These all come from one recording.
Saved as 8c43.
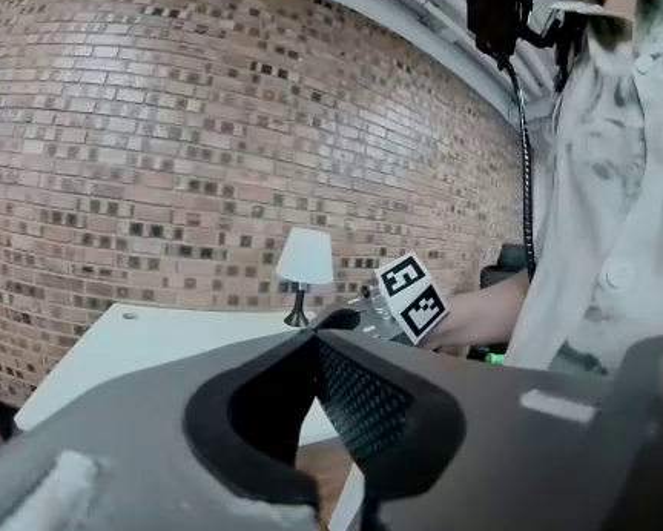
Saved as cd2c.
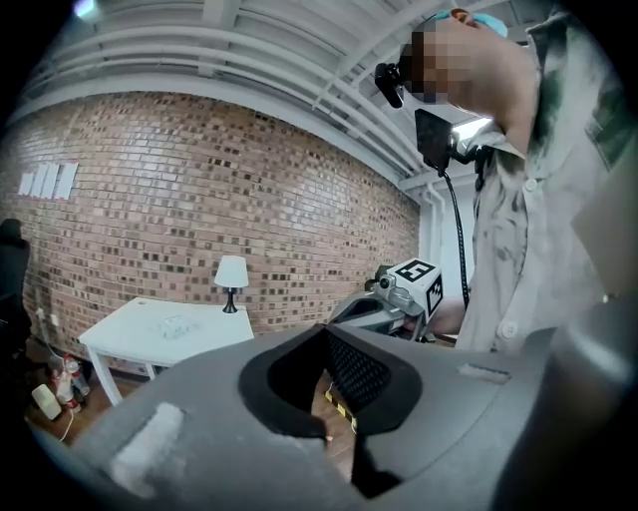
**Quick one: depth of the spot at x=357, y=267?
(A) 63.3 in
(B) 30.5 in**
A

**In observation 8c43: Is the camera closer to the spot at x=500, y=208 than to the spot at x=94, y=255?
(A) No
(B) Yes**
A

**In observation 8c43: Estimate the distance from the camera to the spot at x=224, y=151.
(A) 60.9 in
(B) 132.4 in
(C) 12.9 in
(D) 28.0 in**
D

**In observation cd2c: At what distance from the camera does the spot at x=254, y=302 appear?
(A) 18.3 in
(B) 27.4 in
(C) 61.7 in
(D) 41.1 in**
D

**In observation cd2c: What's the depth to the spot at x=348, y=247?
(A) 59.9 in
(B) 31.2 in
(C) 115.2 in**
A

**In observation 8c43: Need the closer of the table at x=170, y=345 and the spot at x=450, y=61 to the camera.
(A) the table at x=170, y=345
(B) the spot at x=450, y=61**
A

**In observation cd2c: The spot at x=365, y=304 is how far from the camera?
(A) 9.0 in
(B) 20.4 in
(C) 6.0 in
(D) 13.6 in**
A

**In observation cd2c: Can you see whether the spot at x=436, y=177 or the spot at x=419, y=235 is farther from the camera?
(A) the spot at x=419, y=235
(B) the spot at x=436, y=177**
A

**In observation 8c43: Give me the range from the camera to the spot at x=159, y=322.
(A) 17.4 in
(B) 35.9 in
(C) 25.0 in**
C

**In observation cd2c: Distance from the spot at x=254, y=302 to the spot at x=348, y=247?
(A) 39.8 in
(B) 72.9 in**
A

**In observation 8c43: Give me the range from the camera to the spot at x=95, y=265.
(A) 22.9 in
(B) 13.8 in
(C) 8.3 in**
A

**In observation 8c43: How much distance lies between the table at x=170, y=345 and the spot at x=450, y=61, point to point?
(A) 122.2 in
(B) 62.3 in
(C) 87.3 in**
C

